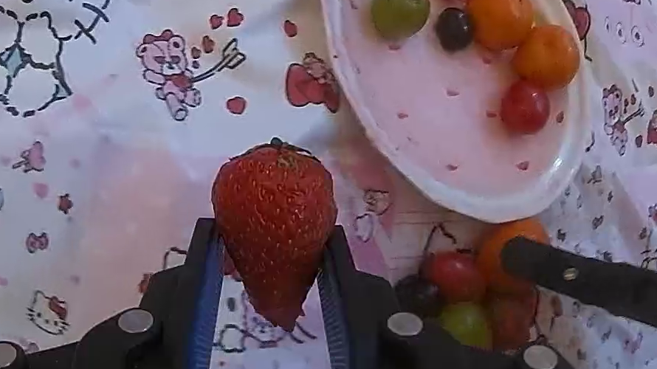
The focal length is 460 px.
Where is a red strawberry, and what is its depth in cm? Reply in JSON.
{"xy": [274, 224], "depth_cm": 10.2}
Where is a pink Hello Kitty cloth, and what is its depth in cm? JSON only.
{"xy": [29, 60], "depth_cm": 18.1}
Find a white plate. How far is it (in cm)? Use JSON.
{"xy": [342, 60], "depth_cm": 20.4}
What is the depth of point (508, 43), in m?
0.243
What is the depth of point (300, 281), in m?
0.106
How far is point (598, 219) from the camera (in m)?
0.244
